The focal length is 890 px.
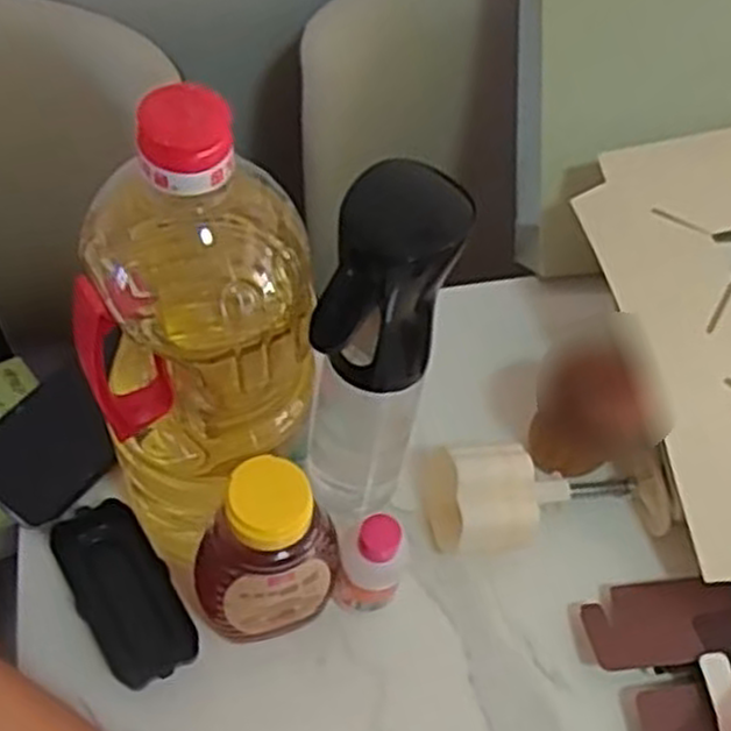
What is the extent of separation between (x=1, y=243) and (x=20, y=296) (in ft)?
0.195

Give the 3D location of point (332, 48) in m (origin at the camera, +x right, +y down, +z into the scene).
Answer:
(-0.026, -0.229, 0.697)

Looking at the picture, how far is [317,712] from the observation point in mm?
487

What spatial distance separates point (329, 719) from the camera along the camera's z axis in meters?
0.485

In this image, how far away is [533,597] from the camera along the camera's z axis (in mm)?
542

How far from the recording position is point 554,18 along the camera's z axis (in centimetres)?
66.4

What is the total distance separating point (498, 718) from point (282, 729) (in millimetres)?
125

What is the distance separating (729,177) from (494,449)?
235 mm

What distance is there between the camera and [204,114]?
0.332 meters

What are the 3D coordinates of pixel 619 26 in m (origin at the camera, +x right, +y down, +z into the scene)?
(0.177, -0.233, 0.676)

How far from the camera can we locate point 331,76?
0.708m

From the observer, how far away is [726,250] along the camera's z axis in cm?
57.9

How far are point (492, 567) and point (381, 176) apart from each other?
274 mm

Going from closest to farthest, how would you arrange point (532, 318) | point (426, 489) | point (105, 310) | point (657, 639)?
1. point (105, 310)
2. point (657, 639)
3. point (426, 489)
4. point (532, 318)

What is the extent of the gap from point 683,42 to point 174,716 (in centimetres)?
57.9

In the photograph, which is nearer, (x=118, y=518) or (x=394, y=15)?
(x=118, y=518)

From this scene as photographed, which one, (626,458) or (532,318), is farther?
(532,318)

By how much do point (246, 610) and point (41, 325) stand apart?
464 millimetres

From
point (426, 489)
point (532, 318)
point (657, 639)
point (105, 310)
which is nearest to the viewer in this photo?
point (105, 310)

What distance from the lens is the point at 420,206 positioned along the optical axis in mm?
378

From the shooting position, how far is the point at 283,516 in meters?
0.392

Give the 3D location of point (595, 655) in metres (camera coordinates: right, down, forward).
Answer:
(0.137, 0.174, 0.520)

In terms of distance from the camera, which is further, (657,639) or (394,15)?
(394,15)
